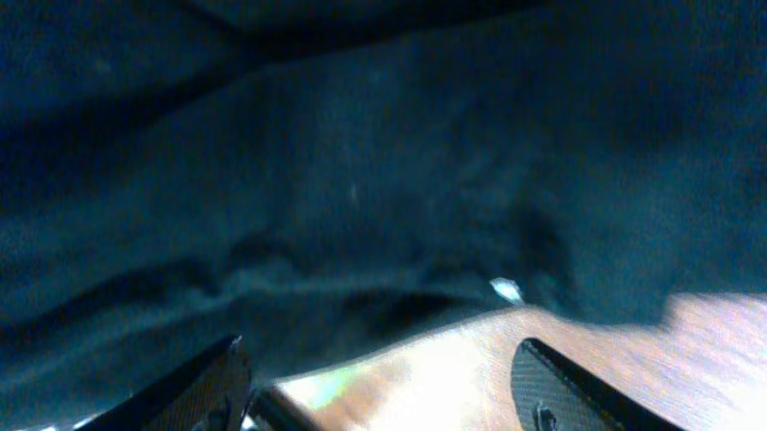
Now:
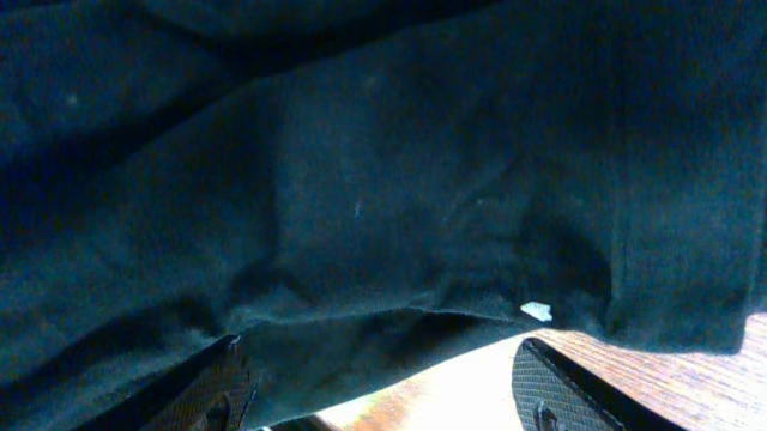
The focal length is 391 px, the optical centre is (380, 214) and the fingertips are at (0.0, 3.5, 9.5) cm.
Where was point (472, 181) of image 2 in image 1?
[459, 173]
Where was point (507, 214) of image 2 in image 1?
[487, 204]
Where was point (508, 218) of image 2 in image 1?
[487, 207]
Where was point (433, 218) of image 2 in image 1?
[421, 204]
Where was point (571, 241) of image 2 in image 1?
[540, 230]
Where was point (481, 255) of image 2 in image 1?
[461, 239]
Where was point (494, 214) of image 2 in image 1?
[475, 203]
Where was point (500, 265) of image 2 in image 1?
[477, 248]
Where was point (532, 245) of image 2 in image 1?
[506, 232]
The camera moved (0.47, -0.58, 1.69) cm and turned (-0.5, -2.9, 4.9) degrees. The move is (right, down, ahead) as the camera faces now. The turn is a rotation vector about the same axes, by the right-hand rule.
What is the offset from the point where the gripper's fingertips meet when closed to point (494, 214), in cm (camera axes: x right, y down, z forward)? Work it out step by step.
Same point in image 1: (475, 203)
Lens distortion: small, but the point shifts too little to triangulate reliably
Depth by eye: about 10.6 cm
Right of the camera = (x - centre x) * depth / focal length = (494 - 380) * 10.6 / 391 = 3.1 cm
Down from the camera = (y - centre y) * depth / focal length = (214 - 214) * 10.6 / 391 = 0.0 cm
From the fingertips = (right, down, depth) - fingertips = (3.1, 0.0, 10.6) - (0.0, 3.5, 9.5) = (3.1, -3.5, 1.1) cm
Between the fingers? no
